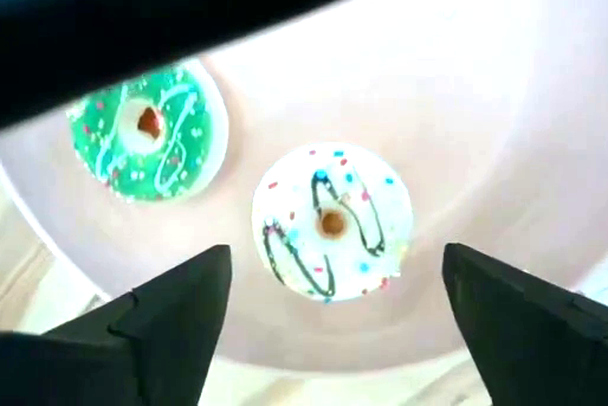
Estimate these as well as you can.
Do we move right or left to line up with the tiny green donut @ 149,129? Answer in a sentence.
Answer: Measured against the claw, the tiny green donut @ 149,129 lies left.
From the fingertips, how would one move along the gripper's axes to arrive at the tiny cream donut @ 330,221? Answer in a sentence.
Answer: Expressed in the hand's own frame, the displacement to the tiny cream donut @ 330,221 is 0.3 centimeters to the left, 1.0 centimeters up and 0.6 centimeters forward.
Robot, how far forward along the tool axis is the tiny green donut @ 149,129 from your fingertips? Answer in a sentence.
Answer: The approach-axis offset between the TCP and the tiny green donut @ 149,129 is 2.2 centimeters.
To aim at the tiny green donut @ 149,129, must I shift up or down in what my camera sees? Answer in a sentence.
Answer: In this camera frame, the fingers aim at the tiny green donut @ 149,129 once they move up.
